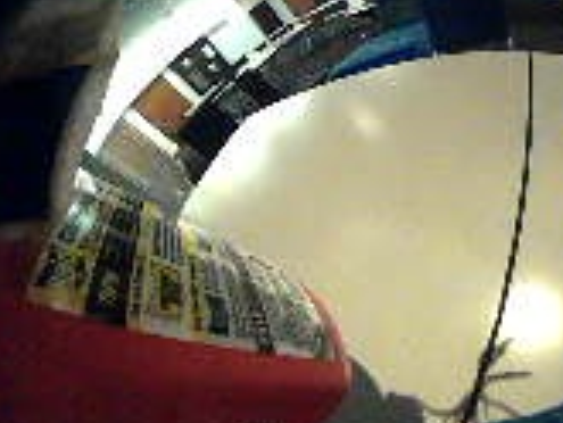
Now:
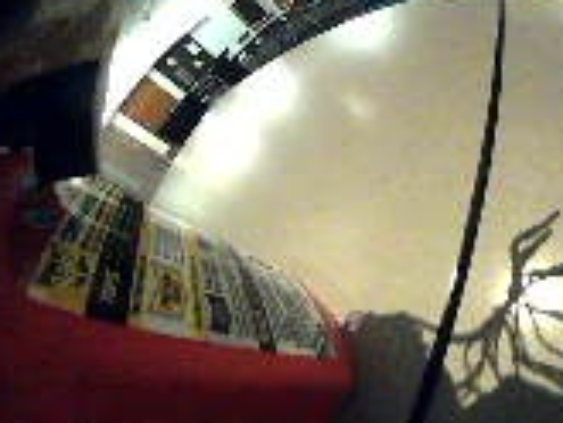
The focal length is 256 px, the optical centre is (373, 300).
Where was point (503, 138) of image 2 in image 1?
[529, 221]
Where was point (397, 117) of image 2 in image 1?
[455, 191]
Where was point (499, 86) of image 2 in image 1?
[528, 173]
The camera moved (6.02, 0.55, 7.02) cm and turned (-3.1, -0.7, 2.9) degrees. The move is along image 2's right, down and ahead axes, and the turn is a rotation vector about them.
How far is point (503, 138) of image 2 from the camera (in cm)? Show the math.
Match in image 1: (529, 221)
Lens distortion: too large to triangulate
Depth ~ 11.9 cm
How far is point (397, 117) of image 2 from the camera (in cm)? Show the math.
Match in image 1: (455, 191)
Lens distortion: too large to triangulate
Depth ~ 15.7 cm
